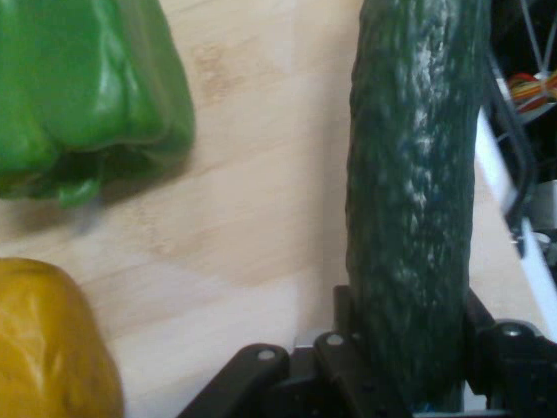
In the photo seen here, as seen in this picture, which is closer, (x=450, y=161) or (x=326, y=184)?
(x=450, y=161)

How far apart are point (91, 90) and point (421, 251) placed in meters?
0.105

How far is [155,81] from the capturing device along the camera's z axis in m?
0.196

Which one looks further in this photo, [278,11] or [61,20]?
[278,11]

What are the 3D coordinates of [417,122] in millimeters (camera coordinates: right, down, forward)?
(33, -21, 145)

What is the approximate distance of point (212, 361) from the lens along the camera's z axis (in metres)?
0.225

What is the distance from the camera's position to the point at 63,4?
0.599ft

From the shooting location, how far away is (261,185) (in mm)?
227

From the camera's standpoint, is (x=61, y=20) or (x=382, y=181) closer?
(x=382, y=181)

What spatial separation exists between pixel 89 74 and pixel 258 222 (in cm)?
8.0

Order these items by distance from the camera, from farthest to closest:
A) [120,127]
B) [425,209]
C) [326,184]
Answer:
[326,184] → [120,127] → [425,209]

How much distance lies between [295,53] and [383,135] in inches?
3.62

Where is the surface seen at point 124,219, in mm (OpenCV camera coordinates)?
(-58, 4, 230)

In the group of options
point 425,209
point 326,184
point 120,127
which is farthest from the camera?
point 326,184

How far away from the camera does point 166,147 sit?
0.676 ft

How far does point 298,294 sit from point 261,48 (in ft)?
0.308

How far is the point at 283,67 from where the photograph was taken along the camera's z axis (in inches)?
9.02

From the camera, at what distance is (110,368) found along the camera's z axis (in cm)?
22.0

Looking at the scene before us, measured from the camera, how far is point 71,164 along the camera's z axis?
0.202 meters

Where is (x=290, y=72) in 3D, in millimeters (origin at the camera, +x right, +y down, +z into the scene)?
(5, -52, 229)

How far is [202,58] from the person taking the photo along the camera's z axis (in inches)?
9.13

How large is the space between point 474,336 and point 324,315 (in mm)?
83

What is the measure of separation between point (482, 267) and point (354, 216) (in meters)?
0.092
